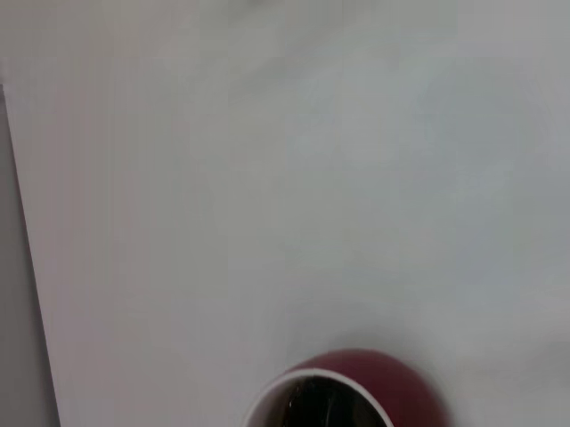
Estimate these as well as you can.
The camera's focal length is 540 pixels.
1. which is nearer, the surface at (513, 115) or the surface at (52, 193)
surface at (513, 115)
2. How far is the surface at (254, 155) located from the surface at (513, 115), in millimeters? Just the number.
166
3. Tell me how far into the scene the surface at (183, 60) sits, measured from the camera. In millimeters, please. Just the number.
425
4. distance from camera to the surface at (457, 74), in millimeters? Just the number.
325
